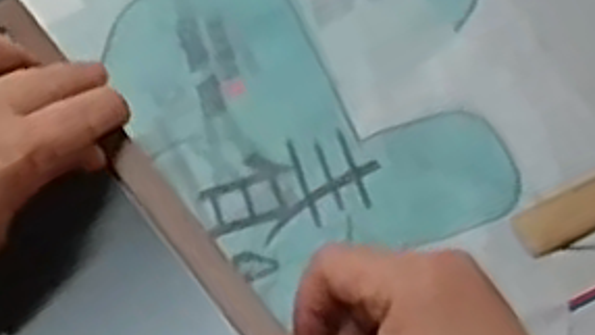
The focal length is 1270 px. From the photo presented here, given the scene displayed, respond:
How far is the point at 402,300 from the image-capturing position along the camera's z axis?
17.35 inches

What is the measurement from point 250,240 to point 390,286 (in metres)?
0.105

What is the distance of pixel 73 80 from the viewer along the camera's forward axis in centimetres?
50.0

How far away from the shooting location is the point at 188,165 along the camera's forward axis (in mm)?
556

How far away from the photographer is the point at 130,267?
48.5 cm

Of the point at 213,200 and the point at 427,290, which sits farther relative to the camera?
the point at 213,200

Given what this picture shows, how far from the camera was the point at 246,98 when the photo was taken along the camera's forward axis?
22.35 inches

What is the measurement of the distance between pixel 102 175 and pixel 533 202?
177mm

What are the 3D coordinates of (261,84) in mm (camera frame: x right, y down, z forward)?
(-16, -37, 571)

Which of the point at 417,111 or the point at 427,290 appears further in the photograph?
the point at 417,111

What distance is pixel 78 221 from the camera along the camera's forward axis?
1.617ft

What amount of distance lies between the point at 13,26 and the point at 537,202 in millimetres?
234

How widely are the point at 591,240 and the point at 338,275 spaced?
0.125 meters

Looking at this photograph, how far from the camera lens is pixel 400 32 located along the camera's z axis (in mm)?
583

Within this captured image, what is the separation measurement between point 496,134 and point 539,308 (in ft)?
0.273

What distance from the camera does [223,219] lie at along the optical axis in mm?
540

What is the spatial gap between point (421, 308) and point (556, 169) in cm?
12.9

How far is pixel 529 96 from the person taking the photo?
0.554 meters

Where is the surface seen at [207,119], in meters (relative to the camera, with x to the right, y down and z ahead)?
(-0.040, -0.021, 0.566)

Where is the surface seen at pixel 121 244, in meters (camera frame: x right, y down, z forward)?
(-0.067, 0.029, 0.489)
